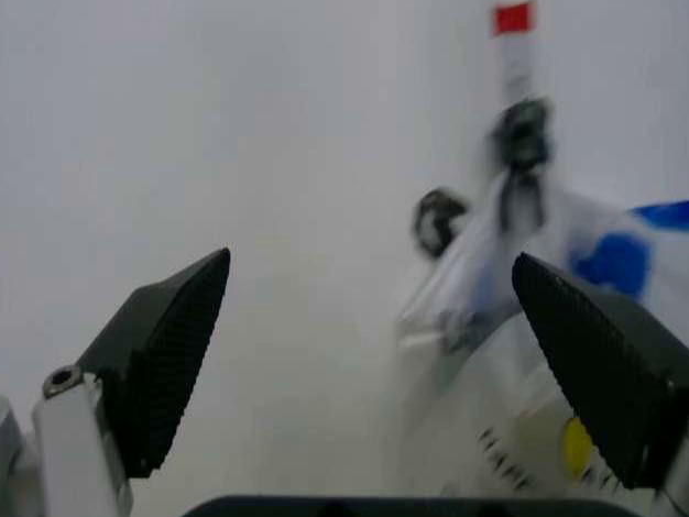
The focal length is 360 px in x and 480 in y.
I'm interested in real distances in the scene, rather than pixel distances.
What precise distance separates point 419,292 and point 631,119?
0.32 m

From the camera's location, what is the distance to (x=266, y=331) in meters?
0.37

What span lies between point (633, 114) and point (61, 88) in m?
0.64

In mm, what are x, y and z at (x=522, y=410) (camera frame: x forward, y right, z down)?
(322, 160, 103)

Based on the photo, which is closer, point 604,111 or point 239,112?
point 239,112

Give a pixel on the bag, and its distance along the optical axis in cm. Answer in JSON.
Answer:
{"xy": [520, 370], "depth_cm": 33.1}

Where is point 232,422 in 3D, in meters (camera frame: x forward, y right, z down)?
(0.371, -0.117, 0.130)

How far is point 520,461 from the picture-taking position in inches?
12.46

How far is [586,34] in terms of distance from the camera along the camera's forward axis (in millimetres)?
428

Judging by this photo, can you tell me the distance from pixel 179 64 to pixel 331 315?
0.794 ft

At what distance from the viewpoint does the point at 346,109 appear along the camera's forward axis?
379 mm

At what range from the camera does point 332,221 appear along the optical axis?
1.254ft

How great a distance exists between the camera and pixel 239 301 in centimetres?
36.8

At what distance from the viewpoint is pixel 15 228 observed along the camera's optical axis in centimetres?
32.7

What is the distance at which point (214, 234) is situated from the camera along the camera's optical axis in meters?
0.36

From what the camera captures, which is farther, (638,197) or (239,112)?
(638,197)

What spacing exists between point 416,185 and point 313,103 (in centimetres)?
13.0
